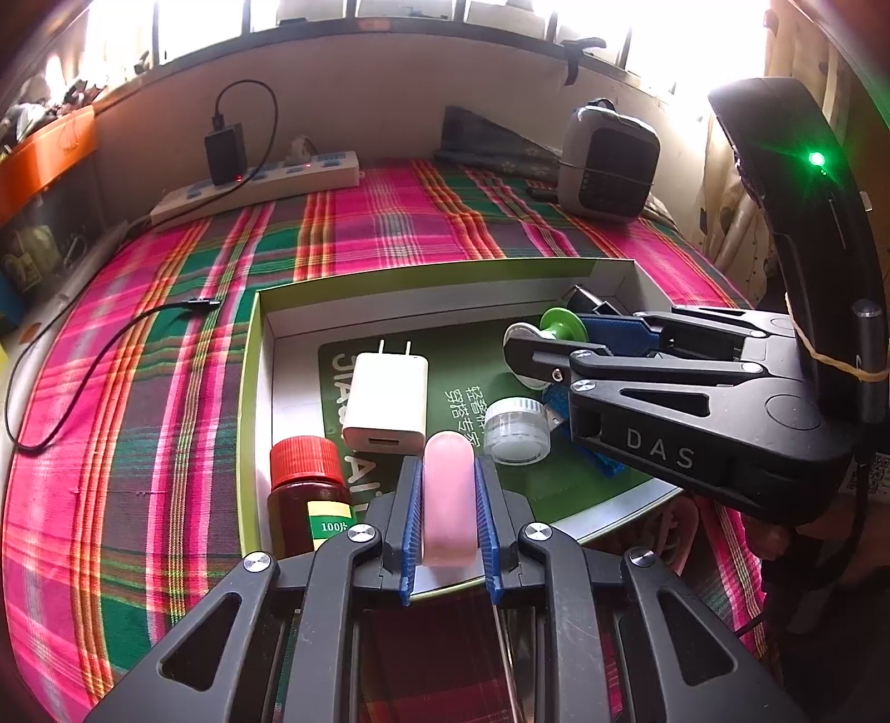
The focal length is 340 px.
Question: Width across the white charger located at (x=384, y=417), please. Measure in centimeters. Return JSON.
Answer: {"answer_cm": 3.1}

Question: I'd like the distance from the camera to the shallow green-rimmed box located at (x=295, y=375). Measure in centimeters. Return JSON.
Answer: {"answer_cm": 16.2}

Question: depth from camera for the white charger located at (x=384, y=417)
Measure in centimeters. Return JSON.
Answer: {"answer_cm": 13.0}

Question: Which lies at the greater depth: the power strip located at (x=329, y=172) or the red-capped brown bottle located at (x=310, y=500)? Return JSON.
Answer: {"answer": "power strip"}

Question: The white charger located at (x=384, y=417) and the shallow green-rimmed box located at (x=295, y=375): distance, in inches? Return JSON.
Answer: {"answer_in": 2.5}

